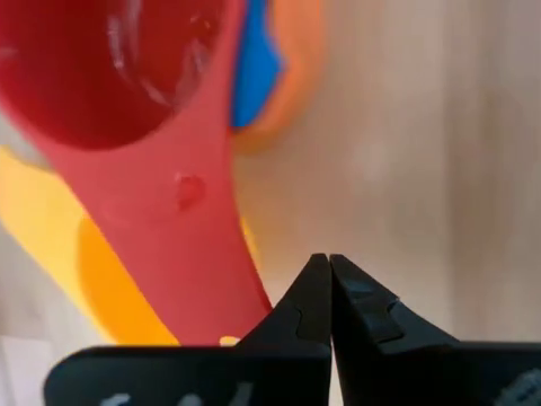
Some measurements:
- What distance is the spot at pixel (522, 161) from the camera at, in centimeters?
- 10.3 cm
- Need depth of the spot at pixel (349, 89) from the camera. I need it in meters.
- 0.120 m
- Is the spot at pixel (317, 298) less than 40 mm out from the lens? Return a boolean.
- false
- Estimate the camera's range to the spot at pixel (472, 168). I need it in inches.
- 4.3 in
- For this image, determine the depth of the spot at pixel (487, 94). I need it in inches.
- 4.1 in
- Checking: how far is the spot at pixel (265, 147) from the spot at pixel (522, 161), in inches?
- 3.3 in
